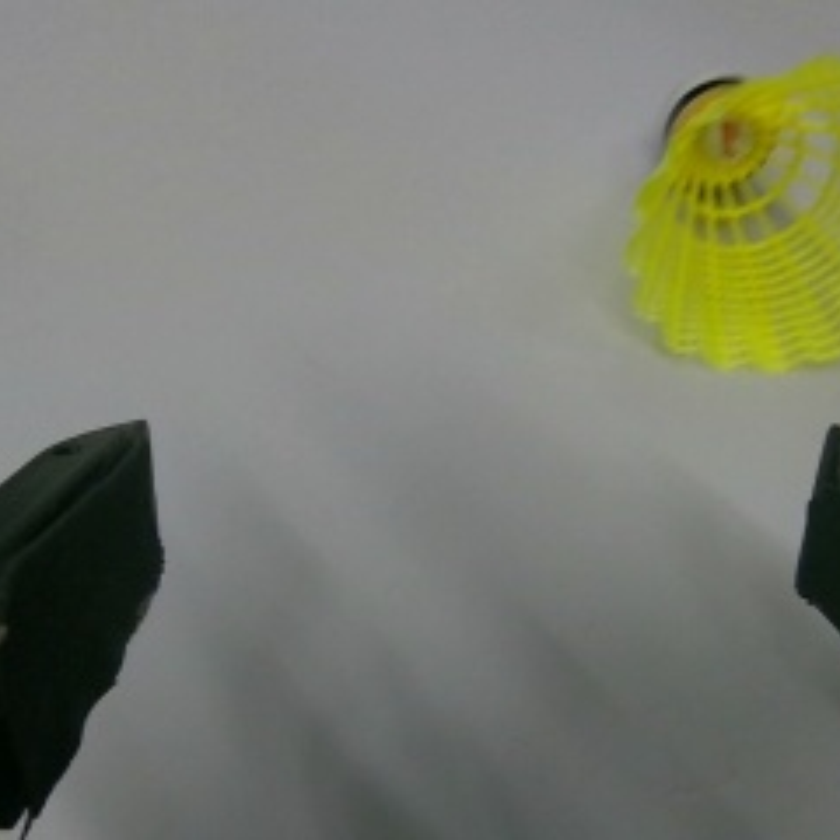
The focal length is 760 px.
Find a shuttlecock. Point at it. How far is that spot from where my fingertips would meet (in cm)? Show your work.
Where the fingertips would meet: at (461, 463), depth ~ 11.2 cm
Shuttlecock: at (806, 208), depth ~ 17.9 cm
Forward = object depth - fingertip depth = 17.9 - 11.2 = 6.7 cm
Right of the fingertips ~ 8.7 cm
Down from the fingertips ~ -5.6 cm
Distance = sqrt(forward**2 + right**2 + down**2) = sqrt(6.7**2 + 8.7**2 + (-5.6)**2) = 12.3 cm
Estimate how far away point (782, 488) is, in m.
0.151
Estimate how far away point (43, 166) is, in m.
0.212
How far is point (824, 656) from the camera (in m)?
0.132
